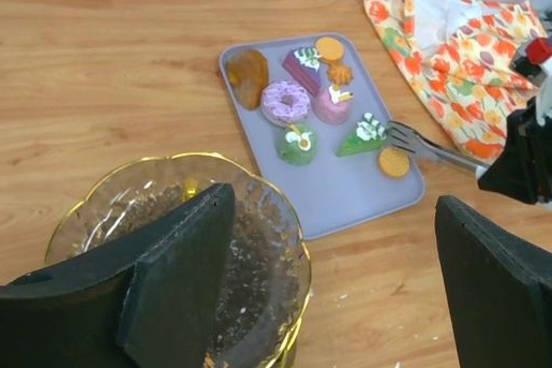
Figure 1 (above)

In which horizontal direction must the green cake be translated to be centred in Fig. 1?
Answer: left
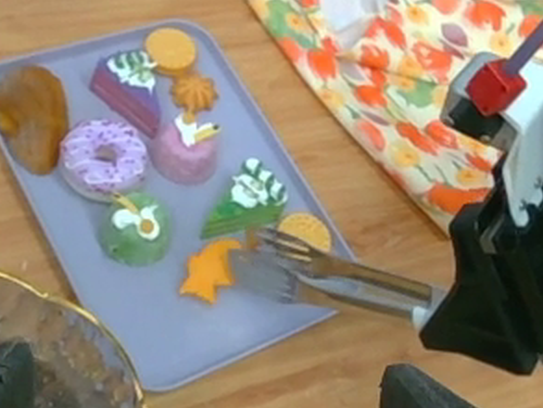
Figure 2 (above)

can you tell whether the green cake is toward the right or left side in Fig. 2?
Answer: left
